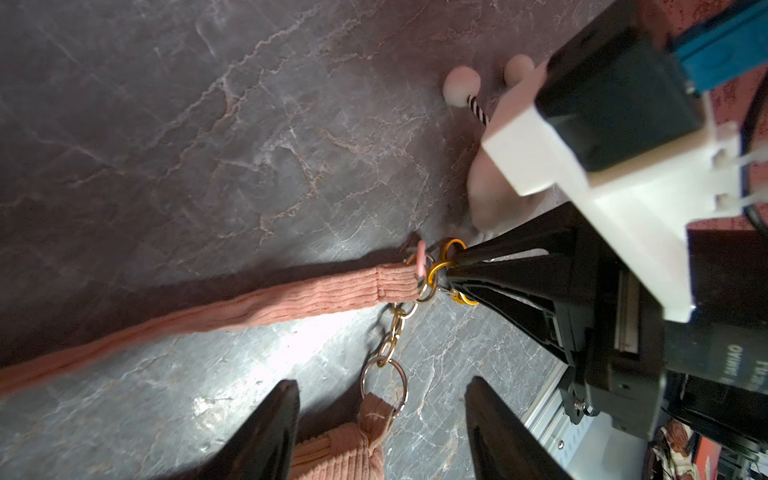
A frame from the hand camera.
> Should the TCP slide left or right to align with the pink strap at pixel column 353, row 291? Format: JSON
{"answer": "left"}
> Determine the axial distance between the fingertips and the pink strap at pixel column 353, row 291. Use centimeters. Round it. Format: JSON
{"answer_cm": 6}
